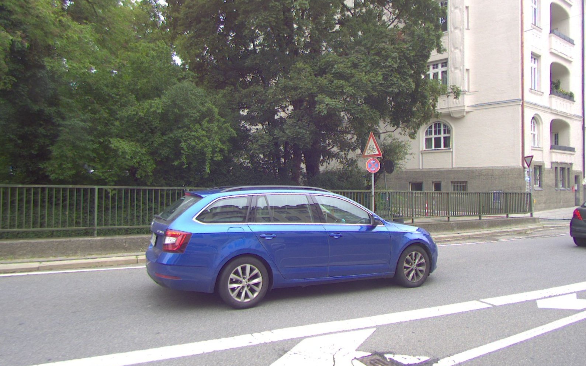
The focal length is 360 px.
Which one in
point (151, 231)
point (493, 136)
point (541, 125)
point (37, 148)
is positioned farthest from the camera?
point (541, 125)

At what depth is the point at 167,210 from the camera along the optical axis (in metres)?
4.21

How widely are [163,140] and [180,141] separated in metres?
0.96

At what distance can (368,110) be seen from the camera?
12.4 metres

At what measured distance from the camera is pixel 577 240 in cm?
999

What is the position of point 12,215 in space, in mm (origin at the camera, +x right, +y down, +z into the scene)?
(-9206, 1033, 11433)

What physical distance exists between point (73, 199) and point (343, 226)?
11.1 m

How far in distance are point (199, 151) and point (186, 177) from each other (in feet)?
3.63

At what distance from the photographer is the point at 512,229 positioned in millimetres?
13569

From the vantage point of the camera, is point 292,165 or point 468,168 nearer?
point 292,165

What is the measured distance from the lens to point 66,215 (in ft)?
39.6

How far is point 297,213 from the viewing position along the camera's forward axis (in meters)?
5.00

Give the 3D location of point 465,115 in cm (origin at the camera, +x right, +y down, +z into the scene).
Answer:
(1134, -430, 2458)

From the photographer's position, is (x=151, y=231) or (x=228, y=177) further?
(x=228, y=177)

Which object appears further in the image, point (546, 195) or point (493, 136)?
point (546, 195)

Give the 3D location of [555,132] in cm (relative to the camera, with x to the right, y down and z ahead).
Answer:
(1951, -363, 2815)

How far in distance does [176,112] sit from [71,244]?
22.2ft

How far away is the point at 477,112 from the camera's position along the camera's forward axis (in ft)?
79.3

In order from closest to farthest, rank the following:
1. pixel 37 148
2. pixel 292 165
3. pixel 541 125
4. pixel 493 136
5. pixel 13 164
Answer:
pixel 37 148, pixel 13 164, pixel 292 165, pixel 493 136, pixel 541 125

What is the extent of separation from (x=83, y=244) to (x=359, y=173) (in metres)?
16.5

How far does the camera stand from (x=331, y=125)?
55.8 ft

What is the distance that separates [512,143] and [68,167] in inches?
939

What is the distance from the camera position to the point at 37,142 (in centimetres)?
1116
